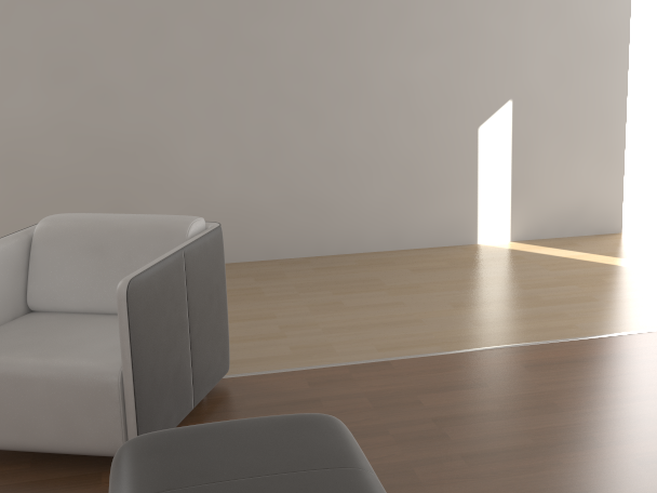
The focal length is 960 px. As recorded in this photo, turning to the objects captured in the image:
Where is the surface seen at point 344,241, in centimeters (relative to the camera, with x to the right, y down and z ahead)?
(10, -3, 607)

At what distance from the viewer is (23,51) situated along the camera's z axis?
5.46 meters

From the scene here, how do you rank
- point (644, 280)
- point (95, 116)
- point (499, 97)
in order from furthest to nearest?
point (499, 97) > point (95, 116) > point (644, 280)

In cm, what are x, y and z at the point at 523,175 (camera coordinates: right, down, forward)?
(128, -47, 622)

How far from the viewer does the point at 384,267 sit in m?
5.73

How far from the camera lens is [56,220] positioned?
380 centimetres

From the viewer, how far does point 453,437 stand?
132 inches

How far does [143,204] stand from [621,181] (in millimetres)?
3144

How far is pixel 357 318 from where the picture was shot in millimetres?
4754

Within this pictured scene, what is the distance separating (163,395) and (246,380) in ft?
2.42

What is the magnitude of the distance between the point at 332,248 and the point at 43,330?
279cm

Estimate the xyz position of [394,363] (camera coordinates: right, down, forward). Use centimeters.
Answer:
(29, 50, 410)

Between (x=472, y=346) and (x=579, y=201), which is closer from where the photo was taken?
(x=472, y=346)

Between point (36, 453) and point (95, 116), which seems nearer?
point (36, 453)

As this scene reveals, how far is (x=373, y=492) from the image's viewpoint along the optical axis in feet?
7.49

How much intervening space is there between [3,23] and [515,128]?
3108mm

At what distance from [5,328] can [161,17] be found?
102 inches

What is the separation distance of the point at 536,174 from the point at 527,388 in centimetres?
274

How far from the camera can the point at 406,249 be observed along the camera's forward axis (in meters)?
6.17

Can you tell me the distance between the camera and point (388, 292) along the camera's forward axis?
5.19 metres

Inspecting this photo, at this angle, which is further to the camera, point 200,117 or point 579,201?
point 579,201

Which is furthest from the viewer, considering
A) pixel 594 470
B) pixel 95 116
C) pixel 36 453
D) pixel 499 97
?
pixel 499 97

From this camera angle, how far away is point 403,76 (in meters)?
5.92
